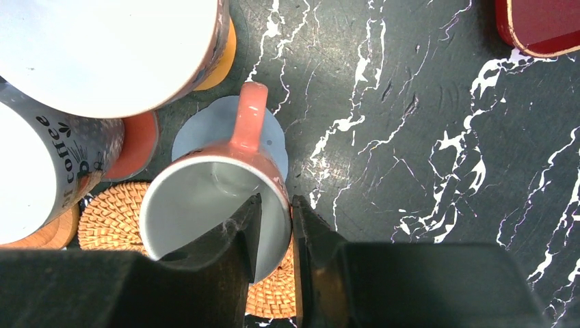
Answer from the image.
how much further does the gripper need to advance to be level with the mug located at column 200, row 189 2.1cm
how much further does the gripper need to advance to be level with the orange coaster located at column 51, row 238 2.1cm
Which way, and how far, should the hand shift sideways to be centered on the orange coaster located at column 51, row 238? left: 17.2cm
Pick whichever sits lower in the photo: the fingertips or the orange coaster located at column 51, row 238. the orange coaster located at column 51, row 238
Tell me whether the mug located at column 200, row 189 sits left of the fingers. yes
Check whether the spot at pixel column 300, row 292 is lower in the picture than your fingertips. yes
